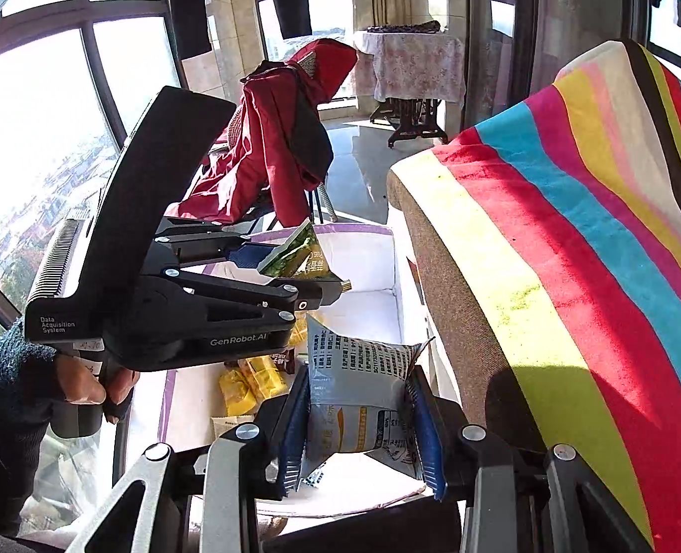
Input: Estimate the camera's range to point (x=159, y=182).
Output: ~8.8 cm
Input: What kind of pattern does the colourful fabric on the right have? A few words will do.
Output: broad multicoloured stripes
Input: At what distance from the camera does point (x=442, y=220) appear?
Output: ~19.3 cm
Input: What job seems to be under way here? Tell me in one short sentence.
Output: Someone is using grippers to handle small snack packets over a white container.
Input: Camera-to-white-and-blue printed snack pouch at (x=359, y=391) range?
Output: ~9.5 cm
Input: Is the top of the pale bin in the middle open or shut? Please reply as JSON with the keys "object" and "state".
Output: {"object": "pale bin", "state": "open"}
